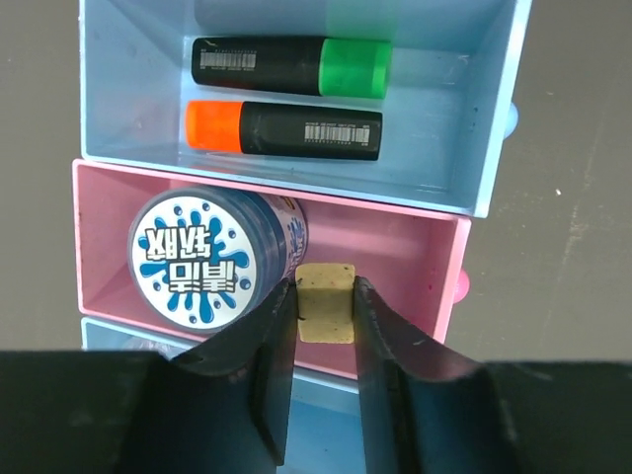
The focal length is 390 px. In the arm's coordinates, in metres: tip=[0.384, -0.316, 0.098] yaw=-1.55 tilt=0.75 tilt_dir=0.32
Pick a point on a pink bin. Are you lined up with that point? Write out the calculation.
Pink bin: pixel (415, 260)
Where the gripper would land if lowered straight down: (323, 287)
Offset right in the image ≈ 0.030 m
Offset up in the image ≈ -0.003 m
Image right, in the arm's axes = (cos(yaw), sin(yaw)) = (cos(-1.55), sin(-1.55)) = (0.021, -1.000)
Image up, in the arm's axes = (-sin(yaw), cos(yaw)) = (1.000, 0.021)
Move = offset right * image right + offset up * image up = 0.030 * (0.021, -1.000) + (-0.003) * (1.000, 0.021) = (-0.002, -0.030) m
Goal = tip + move = (0.384, -0.316) + (-0.002, -0.030) = (0.382, -0.346) m
Distance to move = sqrt((-0.002)^2 + (-0.030)^2) = 0.030 m
Lined up (within 0.02 m)? 0.030 >= 0.02, so no
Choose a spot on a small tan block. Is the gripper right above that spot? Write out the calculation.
Small tan block: pixel (326, 301)
Where the gripper would land if lowered straight down: (323, 287)
Offset right in the image ≈ 0.005 m
Offset up in the image ≈ -0.001 m
Image right, in the arm's axes = (cos(yaw), sin(yaw)) = (cos(-1.55), sin(-1.55)) = (0.021, -1.000)
Image up, in the arm's axes = (-sin(yaw), cos(yaw)) = (1.000, 0.021)
Move = offset right * image right + offset up * image up = 0.005 * (0.021, -1.000) + (-0.001) * (1.000, 0.021) = (-0.001, -0.005) m
Goal = tip + move = (0.384, -0.316) + (-0.001, -0.005) = (0.383, -0.321) m
Distance to move = sqrt((-0.001)^2 + (-0.005)^2) = 0.005 m
Lined up (within 0.02 m)? 0.005 < 0.02, so yes
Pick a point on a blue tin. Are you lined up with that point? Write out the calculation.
Blue tin: pixel (207, 260)
Where the gripper would land if lowered straight down: (323, 287)
Offset right in the image ≈ -0.049 m
Offset up in the image ≈ 0.009 m
Image right, in the arm's axes = (cos(yaw), sin(yaw)) = (cos(-1.55), sin(-1.55)) = (0.021, -1.000)
Image up, in the arm's axes = (-sin(yaw), cos(yaw)) = (1.000, 0.021)
Move = offset right * image right + offset up * image up = -0.049 * (0.021, -1.000) + 0.009 * (1.000, 0.021) = (0.008, 0.049) m
Goal = tip + move = (0.384, -0.316) + (0.008, 0.049) = (0.392, -0.267) m
Distance to move = sqrt(0.008^2 + 0.049^2) = 0.050 m
Lined up (within 0.02 m)? 0.050 >= 0.02, so no
